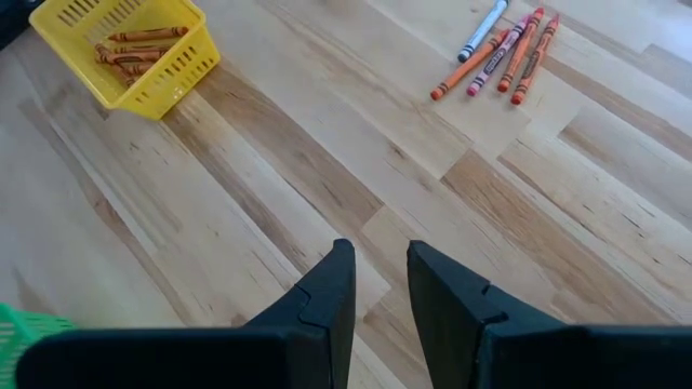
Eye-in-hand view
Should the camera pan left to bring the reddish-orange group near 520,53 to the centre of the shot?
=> No.
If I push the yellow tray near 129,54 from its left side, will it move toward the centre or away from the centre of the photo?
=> Toward the centre.
